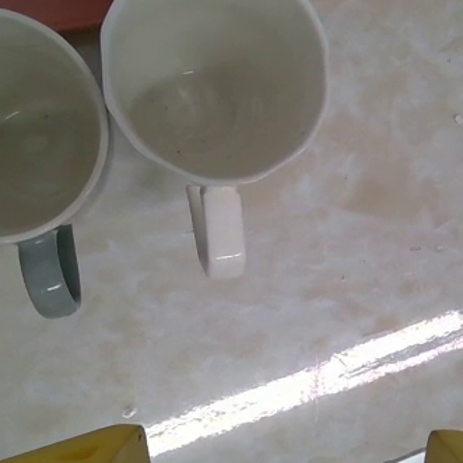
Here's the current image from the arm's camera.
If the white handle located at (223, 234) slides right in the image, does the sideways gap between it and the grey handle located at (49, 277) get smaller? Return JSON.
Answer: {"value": "no"}
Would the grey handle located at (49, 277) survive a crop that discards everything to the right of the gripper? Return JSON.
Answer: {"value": "yes"}
